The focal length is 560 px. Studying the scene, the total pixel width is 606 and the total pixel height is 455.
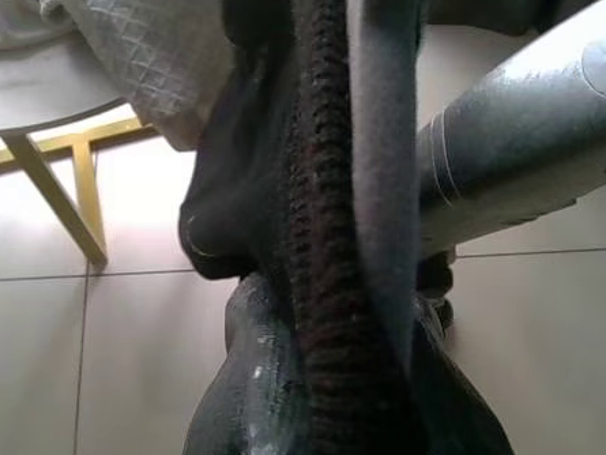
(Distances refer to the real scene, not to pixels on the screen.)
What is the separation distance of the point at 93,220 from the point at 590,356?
31.36 inches

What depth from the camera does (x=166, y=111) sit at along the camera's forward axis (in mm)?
476

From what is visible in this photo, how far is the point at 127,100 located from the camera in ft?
1.579

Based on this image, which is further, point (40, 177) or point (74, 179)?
point (74, 179)

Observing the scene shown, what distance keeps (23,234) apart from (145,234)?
20.1cm

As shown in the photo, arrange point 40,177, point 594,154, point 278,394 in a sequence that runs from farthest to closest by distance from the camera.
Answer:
point 40,177 > point 594,154 > point 278,394

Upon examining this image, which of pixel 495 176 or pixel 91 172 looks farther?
pixel 91 172

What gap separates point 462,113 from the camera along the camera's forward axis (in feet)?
1.052

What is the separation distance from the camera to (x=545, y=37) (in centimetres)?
30.3

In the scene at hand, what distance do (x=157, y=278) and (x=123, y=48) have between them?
0.485 metres

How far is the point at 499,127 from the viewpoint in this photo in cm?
29.8

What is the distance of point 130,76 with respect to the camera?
1.527 ft

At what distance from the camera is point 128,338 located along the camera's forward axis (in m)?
0.836

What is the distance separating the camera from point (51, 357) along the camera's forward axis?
2.671 feet

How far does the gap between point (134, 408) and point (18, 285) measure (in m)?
0.276

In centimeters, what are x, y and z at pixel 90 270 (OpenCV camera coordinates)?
(-34.8, 7.1, 87.0)

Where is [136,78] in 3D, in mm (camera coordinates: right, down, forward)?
(-144, -128, 465)

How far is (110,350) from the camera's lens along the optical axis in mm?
827

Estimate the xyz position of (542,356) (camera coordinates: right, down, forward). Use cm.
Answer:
(35.8, 19.4, 83.4)

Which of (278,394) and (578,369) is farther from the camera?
(578,369)

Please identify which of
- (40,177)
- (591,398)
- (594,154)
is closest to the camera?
(594,154)

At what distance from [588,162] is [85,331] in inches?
29.98

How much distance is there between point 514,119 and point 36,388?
78.0cm
